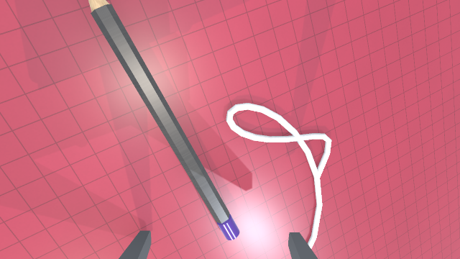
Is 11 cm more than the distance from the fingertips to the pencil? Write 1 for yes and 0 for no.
1

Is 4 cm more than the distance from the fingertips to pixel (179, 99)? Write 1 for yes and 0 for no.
0

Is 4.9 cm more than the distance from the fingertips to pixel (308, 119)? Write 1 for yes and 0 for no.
0

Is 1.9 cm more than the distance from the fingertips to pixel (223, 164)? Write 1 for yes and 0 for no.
0

